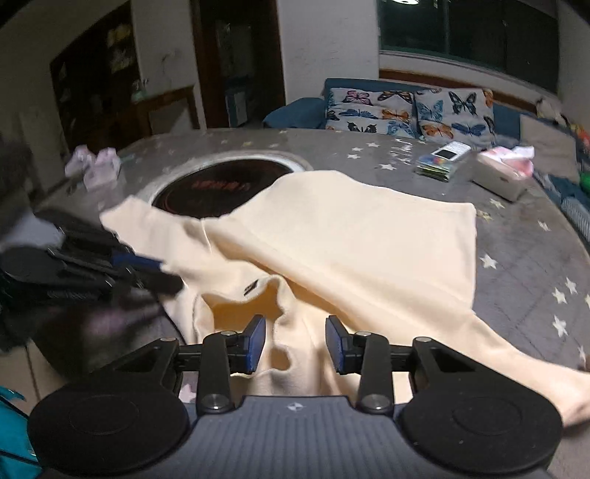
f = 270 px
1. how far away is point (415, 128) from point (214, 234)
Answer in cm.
188.7 cm
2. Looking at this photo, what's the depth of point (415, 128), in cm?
165.0 cm
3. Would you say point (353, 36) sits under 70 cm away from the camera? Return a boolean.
false
